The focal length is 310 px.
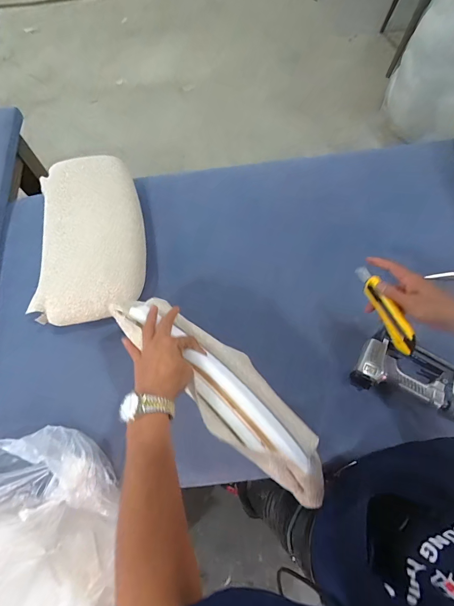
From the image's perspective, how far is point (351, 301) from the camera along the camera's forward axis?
2.407 feet

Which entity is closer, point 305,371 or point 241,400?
point 241,400

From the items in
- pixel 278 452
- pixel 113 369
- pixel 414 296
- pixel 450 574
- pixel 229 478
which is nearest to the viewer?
pixel 450 574

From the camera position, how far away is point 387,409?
24.60 inches

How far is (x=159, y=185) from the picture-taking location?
84.5 cm

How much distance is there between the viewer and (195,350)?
485 mm

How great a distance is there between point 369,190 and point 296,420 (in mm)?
627

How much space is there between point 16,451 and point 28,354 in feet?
0.692

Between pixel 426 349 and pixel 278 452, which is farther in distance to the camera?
pixel 426 349

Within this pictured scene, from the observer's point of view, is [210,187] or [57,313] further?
[210,187]

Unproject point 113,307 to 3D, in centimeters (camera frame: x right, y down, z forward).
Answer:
(-19.1, 0.7, 52.4)

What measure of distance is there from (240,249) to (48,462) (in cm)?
61.2

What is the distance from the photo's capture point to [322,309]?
0.733 m

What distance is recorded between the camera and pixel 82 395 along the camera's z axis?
664 mm

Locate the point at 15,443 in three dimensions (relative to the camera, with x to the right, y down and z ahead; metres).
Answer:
(-0.399, 0.264, 0.588)

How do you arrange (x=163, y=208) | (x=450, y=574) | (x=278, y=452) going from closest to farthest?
(x=450, y=574) < (x=278, y=452) < (x=163, y=208)

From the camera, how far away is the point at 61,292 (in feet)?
2.205

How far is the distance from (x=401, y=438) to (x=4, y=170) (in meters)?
1.210

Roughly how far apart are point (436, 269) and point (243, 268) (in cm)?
47.1

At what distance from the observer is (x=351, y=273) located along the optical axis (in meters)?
0.810

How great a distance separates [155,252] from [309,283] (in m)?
0.391

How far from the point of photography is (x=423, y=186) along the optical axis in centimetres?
77.5

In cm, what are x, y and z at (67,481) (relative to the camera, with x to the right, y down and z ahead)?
(-29.2, 32.7, 57.2)
